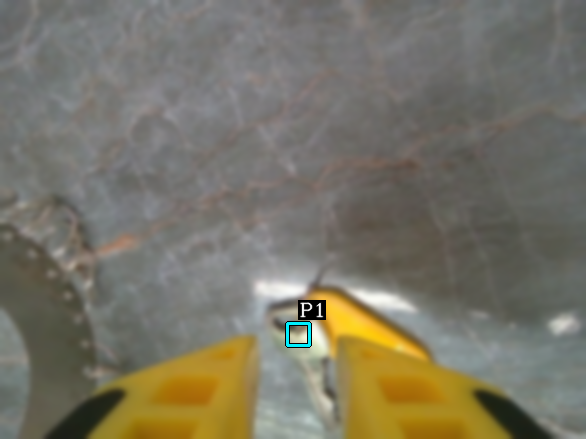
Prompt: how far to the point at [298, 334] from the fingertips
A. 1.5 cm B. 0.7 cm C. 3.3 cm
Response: C

